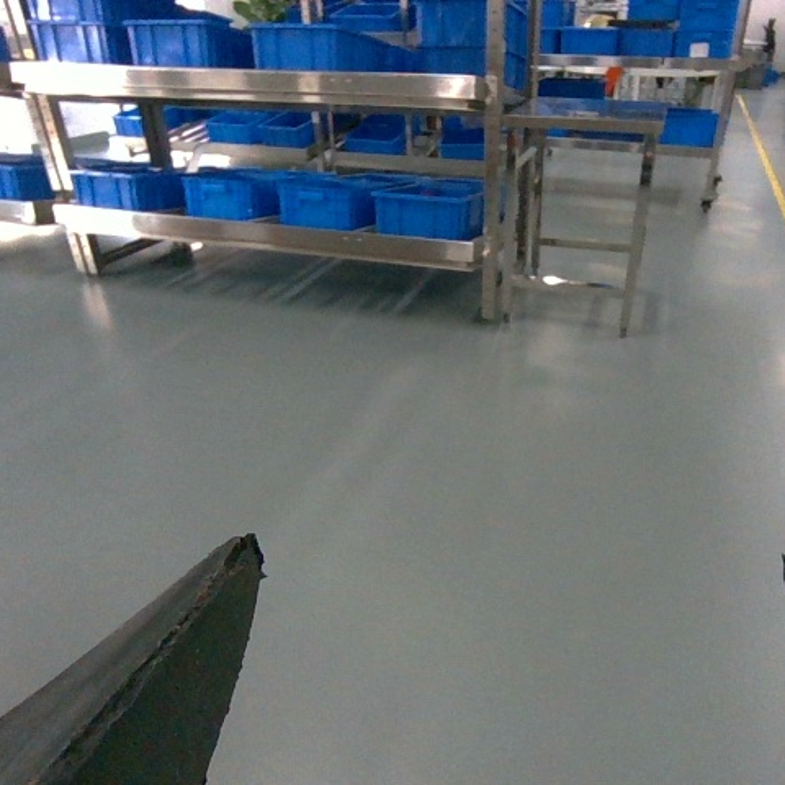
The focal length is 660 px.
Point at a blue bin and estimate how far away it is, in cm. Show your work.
Position in the image: (440, 208)
Opposite edges: (376, 210), (483, 210)
Span in pixels = 483 - 376 = 107 px
Physical span ≈ 40.0 cm
Depth = focal length × physical span / span in pixels = 660 × 40.0 / 107 = 246.7 cm
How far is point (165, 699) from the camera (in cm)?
7.3
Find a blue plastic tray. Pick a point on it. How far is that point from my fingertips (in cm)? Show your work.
Where the fingertips would meet: at (519, 554), depth ≈ 10.1 cm
Blue plastic tray: at (74, 41), depth ≈ 248.4 cm
Forward = object depth - fingertip depth = 248.4 - 10.1 = 238.3 cm
Right of the fingertips ≈ -147.2 cm
Down from the fingertips ≈ -140.5 cm
Total distance = √(forward² + right² + down²) = √(238.3² + (-147.2)² + (-140.5)²) = 313.4 cm
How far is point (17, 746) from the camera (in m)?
0.06
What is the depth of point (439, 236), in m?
2.40
